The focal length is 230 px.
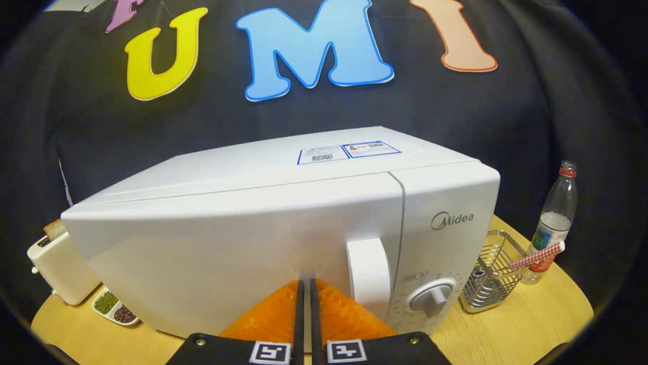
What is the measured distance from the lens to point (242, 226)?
4.49 inches

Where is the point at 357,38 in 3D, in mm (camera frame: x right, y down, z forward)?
(84, -380, 435)

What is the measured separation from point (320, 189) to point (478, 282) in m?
0.28

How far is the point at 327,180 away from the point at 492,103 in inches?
21.44

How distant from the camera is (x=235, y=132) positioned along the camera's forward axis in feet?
1.68

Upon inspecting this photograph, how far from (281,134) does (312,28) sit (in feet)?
1.03

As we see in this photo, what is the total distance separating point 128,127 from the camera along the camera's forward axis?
1.568ft

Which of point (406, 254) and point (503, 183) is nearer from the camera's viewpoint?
point (406, 254)

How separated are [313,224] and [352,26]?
548mm

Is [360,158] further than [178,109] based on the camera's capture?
No

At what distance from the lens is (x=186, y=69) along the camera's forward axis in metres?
0.46

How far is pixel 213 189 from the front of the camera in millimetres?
136

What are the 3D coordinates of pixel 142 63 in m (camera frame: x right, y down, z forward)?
(-0.522, -0.412, 0.433)

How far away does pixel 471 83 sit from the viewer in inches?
16.58

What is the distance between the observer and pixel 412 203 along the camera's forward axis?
0.373ft

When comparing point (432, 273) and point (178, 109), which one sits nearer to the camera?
point (432, 273)

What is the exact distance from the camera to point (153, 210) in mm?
113
